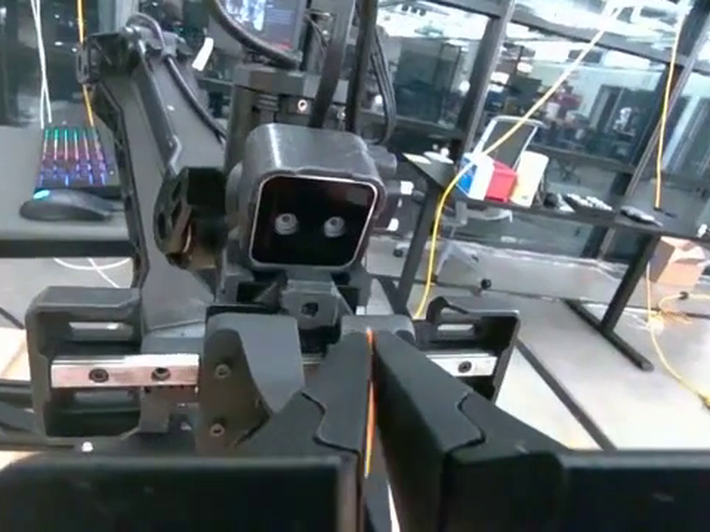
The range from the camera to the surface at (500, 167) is 2.1 metres.
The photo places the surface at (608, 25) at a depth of 3.5 metres.
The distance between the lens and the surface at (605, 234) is 4.3 metres.
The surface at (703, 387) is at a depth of 2.7 metres.
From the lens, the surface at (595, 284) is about 3.8 metres away.
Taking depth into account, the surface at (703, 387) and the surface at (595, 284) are 1.2 metres apart.
